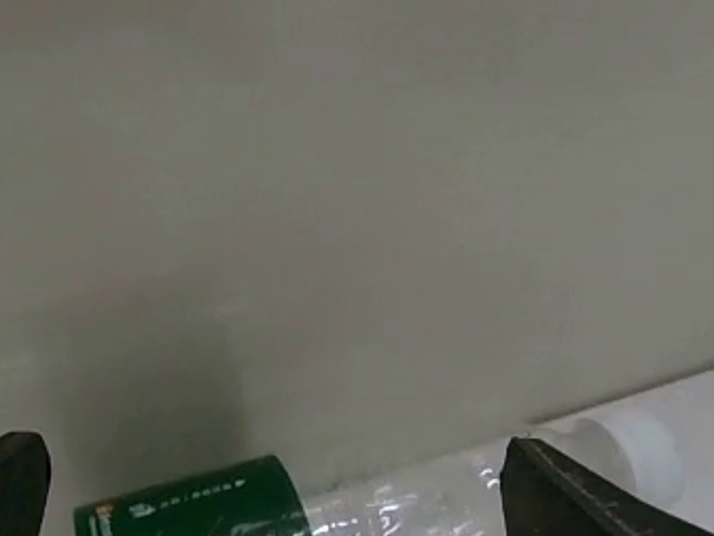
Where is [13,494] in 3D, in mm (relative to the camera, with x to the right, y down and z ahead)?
(-56, 37, 128)

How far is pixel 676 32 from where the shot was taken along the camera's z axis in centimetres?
22.2

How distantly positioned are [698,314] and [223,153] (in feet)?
0.630

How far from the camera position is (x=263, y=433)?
258mm

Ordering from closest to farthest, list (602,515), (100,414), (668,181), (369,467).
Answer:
1. (602,515)
2. (100,414)
3. (668,181)
4. (369,467)

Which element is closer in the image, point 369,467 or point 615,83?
point 615,83

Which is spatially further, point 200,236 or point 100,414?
point 100,414

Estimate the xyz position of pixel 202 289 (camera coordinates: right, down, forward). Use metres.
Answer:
(-0.041, 0.006, 0.220)

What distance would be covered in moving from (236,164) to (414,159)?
4.7 centimetres

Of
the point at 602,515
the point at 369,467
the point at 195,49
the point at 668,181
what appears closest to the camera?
the point at 602,515

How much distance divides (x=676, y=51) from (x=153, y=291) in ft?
0.486

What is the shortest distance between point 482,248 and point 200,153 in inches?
3.68

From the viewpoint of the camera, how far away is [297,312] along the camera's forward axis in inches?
9.33

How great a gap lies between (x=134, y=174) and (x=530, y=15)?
9.9cm

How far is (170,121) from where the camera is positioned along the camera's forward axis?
18.6 cm

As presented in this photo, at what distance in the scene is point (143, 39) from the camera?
6.74 inches

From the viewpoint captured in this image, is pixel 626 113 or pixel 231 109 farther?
pixel 626 113

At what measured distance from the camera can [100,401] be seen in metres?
0.230

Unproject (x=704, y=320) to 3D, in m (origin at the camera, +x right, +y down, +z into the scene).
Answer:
(0.125, 0.020, 0.307)

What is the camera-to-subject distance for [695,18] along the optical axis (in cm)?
22.1

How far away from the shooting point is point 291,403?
0.256m

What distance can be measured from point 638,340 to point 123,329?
0.597 ft

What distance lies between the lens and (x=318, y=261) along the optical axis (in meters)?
0.228
